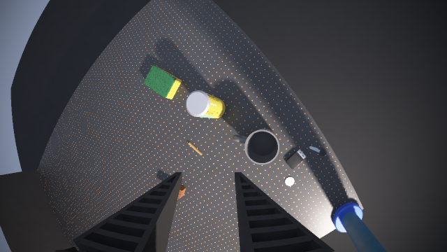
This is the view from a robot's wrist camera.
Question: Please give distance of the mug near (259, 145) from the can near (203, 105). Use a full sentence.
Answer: A string stretched from the mug near (259, 145) to the can near (203, 105) would measure 188 millimeters.

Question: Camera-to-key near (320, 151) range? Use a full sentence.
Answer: The key near (320, 151) lies at roughly 424 millimeters from the camera.

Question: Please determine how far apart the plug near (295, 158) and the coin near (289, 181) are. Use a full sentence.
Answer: The actual distance between the plug near (295, 158) and the coin near (289, 181) is close to 63 millimeters.

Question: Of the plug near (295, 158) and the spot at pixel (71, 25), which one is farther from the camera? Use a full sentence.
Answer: In terms of distance to the camera, between the spot at pixel (71, 25) and the plug near (295, 158) the larger belongs to the spot at pixel (71, 25).

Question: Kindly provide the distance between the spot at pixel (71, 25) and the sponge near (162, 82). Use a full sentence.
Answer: The straight-line distance between the spot at pixel (71, 25) and the sponge near (162, 82) is 2466 millimeters.

